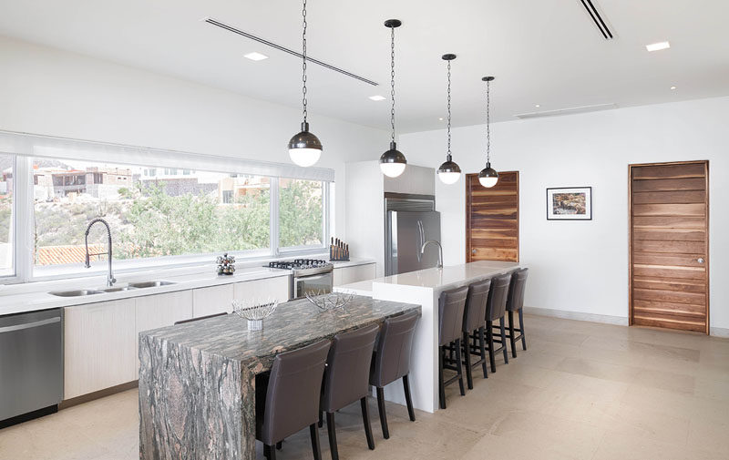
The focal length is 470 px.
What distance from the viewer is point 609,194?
652 cm

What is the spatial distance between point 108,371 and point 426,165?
5772 mm

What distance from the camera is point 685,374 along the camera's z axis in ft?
14.8

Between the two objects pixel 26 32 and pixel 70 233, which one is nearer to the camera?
pixel 26 32

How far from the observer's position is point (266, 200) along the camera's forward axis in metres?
6.28

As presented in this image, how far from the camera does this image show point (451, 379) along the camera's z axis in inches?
155

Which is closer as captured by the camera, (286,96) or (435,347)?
(435,347)

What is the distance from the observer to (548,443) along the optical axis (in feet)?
10.4

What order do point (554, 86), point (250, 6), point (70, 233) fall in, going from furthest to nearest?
point (554, 86), point (70, 233), point (250, 6)

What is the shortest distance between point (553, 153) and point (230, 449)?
617 cm

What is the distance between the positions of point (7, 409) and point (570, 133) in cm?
700

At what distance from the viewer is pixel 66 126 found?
412 centimetres

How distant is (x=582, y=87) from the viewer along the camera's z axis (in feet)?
17.5

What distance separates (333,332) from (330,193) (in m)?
4.55

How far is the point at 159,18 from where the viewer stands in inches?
134

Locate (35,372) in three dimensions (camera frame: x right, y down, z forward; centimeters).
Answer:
(-243, 105, 347)

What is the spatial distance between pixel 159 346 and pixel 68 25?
259cm

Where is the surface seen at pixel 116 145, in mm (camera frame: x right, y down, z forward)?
(-2350, -802, 4465)

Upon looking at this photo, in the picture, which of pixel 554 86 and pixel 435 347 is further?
pixel 554 86

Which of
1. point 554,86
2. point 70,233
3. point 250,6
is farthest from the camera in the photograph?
point 554,86

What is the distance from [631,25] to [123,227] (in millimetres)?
4849

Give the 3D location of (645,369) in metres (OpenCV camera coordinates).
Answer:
(2.77, 1.38, 4.65)

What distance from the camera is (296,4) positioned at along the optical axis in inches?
125
